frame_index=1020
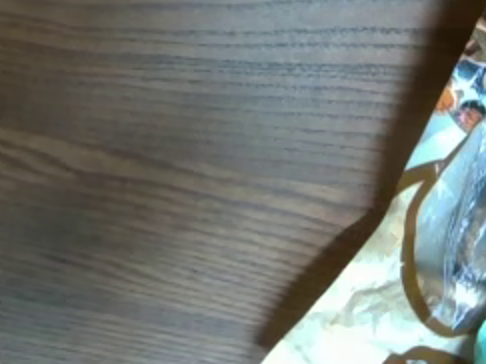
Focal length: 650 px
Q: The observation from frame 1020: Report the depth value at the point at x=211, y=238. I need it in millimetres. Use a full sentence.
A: The point at x=211, y=238 lies at roughly 314 mm from the camera.
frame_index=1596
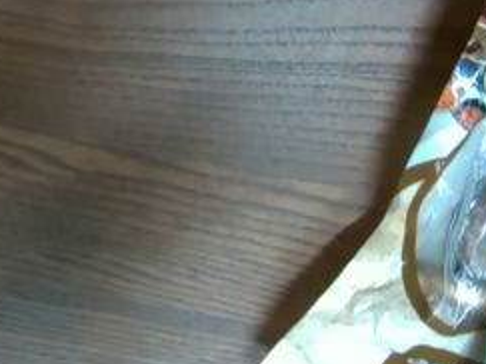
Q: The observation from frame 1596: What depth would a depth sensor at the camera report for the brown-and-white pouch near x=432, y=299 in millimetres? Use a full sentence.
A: The camera sees the brown-and-white pouch near x=432, y=299 at a depth of 293 mm.
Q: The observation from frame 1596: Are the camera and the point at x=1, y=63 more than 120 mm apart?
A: yep
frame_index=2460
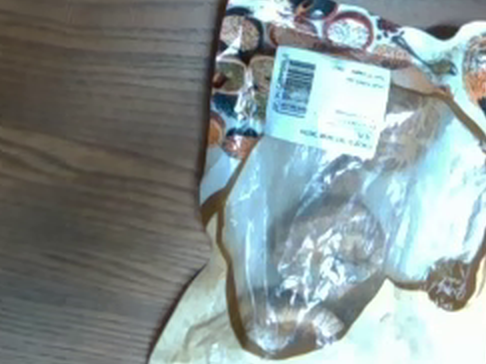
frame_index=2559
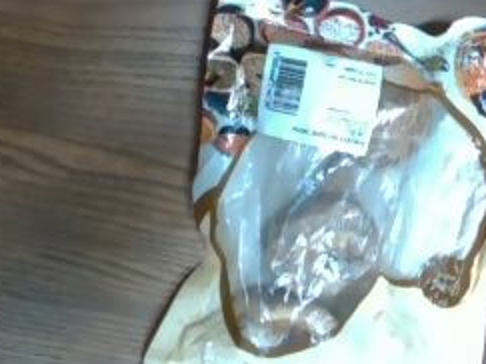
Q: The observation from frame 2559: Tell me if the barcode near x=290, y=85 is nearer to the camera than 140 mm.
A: nope
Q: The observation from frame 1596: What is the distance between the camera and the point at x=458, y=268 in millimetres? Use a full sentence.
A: The distance from the camera to the point at x=458, y=268 is 290 mm.
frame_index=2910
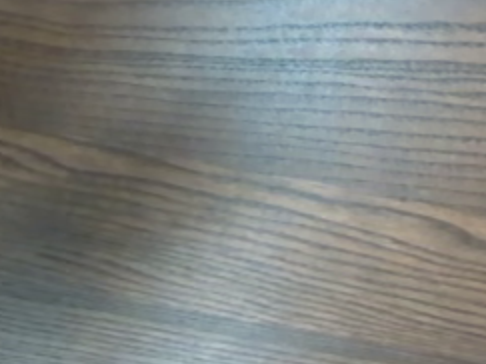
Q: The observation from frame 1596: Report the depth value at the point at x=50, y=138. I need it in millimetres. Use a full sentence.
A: The point at x=50, y=138 is at a depth of 295 mm.
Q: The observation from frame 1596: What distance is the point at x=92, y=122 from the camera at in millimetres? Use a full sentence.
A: The camera's distance to the point at x=92, y=122 comes out to 295 mm.
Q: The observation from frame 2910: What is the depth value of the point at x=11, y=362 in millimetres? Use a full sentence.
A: The point at x=11, y=362 sits 315 mm from the camera.
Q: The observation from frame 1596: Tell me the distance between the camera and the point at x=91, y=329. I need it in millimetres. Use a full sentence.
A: The distance from the camera to the point at x=91, y=329 is 316 mm.
